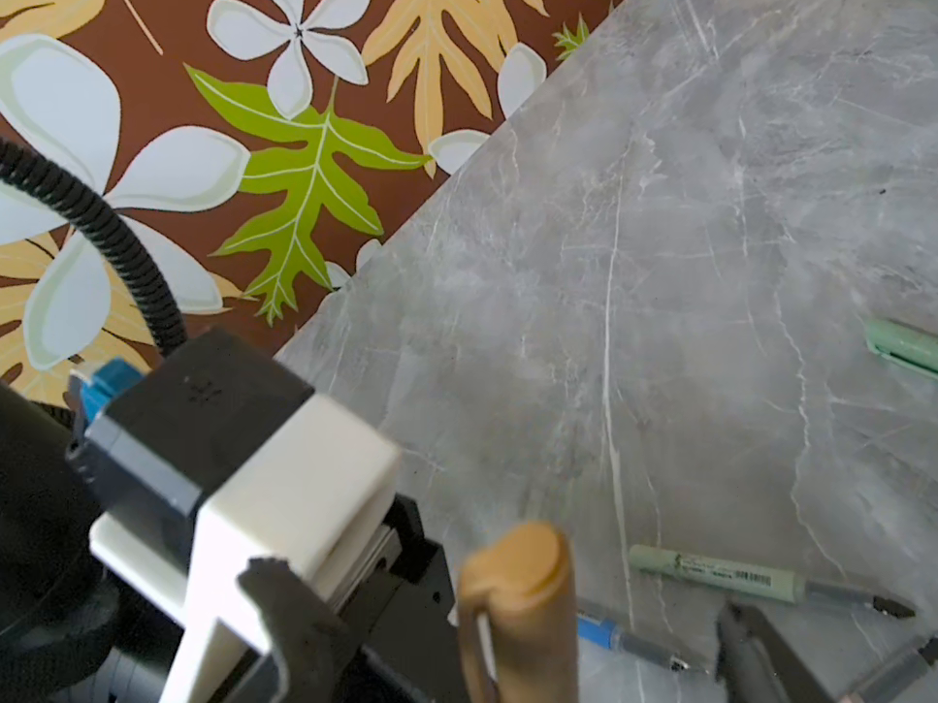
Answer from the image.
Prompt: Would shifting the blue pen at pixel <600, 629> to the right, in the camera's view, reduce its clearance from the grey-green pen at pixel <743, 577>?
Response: yes

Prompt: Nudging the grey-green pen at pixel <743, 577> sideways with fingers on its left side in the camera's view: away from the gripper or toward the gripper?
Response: away from the gripper

